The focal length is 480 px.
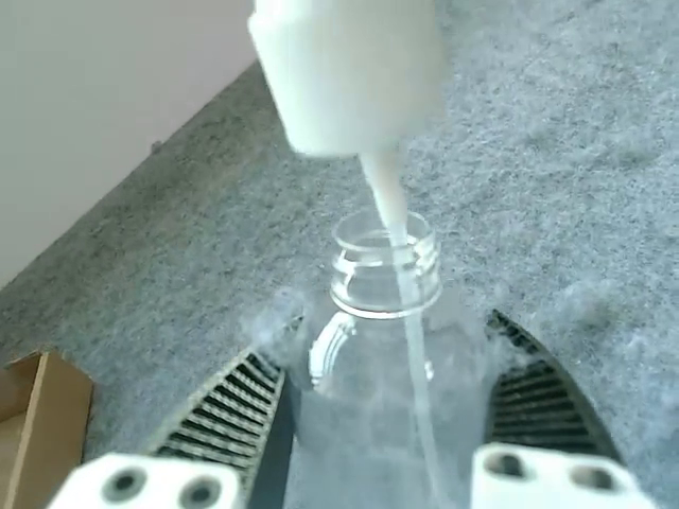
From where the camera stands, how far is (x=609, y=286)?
23.0 centimetres

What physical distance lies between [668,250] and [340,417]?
208mm

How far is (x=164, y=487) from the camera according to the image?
0.071 meters

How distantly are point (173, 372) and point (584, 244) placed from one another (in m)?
0.243

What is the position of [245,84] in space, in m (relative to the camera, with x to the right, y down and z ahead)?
(-0.097, -0.177, 0.501)

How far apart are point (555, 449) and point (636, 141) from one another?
26.1 cm

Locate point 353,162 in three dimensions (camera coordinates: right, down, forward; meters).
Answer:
(0.011, -0.068, 0.357)

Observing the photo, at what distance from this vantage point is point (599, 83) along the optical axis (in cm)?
31.8

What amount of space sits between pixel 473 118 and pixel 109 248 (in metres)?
0.306

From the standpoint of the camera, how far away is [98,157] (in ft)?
1.468

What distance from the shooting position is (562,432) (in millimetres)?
80

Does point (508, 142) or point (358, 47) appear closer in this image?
point (358, 47)

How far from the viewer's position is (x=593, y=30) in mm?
356

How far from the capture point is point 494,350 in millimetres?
100

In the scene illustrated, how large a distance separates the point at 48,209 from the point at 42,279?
67 mm

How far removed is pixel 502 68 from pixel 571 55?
47mm

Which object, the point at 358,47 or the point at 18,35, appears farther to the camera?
the point at 18,35

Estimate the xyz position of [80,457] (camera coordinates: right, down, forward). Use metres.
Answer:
(-0.146, 0.115, 0.271)

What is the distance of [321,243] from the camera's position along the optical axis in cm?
31.5

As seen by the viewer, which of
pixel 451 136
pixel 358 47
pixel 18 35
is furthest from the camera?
pixel 18 35

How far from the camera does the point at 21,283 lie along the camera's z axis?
41.5 cm

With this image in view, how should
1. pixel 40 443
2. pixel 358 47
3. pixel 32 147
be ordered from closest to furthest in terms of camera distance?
pixel 358 47 → pixel 40 443 → pixel 32 147

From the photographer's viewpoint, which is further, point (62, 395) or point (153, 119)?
point (153, 119)
